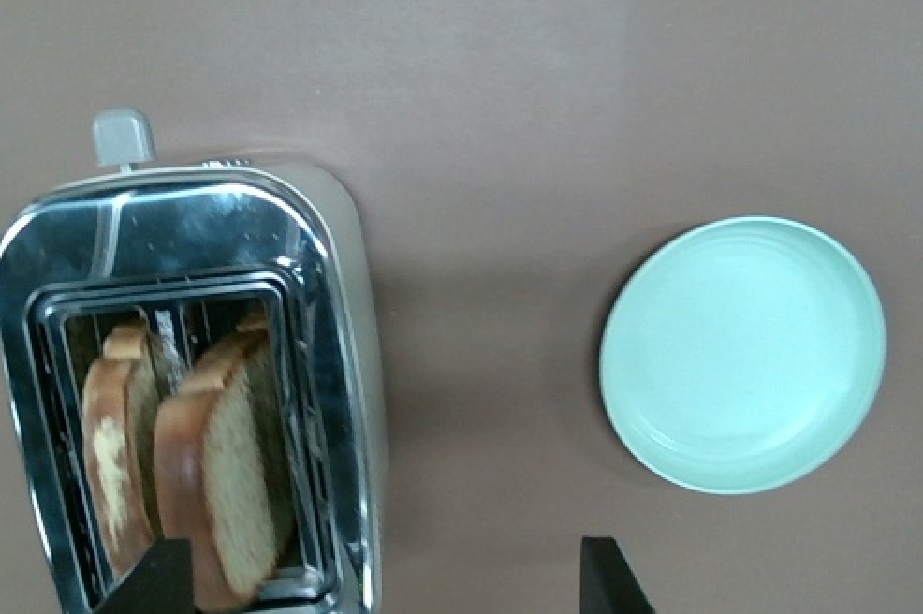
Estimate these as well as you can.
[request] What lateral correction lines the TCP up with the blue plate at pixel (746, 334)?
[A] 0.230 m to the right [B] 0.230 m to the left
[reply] A
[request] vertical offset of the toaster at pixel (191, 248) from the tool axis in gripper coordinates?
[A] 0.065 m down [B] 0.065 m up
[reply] B
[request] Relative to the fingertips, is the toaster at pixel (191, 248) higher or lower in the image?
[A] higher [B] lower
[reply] A
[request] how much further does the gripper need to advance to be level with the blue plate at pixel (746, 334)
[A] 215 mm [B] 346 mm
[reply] B
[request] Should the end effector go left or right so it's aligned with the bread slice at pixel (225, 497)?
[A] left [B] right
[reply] A
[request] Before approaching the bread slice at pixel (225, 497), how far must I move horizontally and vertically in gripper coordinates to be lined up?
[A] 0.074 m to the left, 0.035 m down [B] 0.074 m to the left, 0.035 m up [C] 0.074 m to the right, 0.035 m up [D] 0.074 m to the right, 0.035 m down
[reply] A
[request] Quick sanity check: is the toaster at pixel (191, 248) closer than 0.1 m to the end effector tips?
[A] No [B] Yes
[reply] A
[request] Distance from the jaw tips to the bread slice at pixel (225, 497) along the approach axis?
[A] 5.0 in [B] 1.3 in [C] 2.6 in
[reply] A
